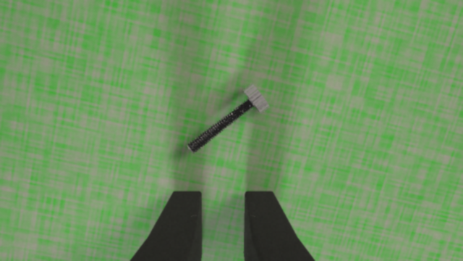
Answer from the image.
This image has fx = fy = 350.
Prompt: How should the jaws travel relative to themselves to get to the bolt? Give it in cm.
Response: 0.9 centimetres right, 4.2 centimetres up, 0.5 centimetres back

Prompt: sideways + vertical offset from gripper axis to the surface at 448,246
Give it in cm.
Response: 8.3 centimetres right, 1.2 centimetres down

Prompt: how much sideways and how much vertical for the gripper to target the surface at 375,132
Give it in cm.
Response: 5.2 centimetres right, 3.0 centimetres up

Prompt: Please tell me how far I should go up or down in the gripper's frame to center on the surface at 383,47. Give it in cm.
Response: 5.9 centimetres up

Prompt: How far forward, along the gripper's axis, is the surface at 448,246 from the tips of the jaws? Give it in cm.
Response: 0.6 centimetres

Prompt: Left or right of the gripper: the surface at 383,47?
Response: right

